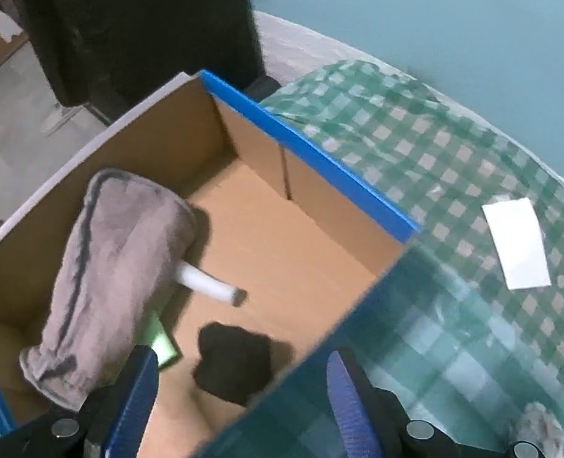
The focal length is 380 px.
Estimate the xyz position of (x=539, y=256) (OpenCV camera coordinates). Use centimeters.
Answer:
(51.5, 4.2, 63.2)

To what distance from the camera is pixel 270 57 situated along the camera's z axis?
1.13 meters

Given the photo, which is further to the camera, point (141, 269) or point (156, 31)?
point (156, 31)

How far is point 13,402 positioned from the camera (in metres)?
0.22

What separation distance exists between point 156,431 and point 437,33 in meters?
0.81

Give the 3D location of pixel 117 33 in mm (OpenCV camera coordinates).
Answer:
(-354, -449, 718)

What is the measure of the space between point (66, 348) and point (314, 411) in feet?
0.68

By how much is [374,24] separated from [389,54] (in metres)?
0.08

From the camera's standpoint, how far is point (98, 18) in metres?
0.66

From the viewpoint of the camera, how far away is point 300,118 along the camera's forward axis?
82.7 cm

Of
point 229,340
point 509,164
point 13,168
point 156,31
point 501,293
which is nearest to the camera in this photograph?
point 229,340

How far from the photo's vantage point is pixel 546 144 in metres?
0.65

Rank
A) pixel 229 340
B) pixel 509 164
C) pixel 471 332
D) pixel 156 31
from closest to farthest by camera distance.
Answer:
1. pixel 229 340
2. pixel 471 332
3. pixel 509 164
4. pixel 156 31

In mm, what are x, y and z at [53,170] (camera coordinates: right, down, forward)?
(-940, -263, 1371)

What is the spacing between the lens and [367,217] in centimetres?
25.8

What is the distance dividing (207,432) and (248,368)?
0.08 meters

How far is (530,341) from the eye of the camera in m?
0.58

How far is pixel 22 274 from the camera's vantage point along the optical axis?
0.933 feet

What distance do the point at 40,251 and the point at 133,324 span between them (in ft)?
0.37

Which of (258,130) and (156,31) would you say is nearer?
(258,130)

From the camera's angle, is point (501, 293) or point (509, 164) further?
point (509, 164)

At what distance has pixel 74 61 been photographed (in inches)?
31.13

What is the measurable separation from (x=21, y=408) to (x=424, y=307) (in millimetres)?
344
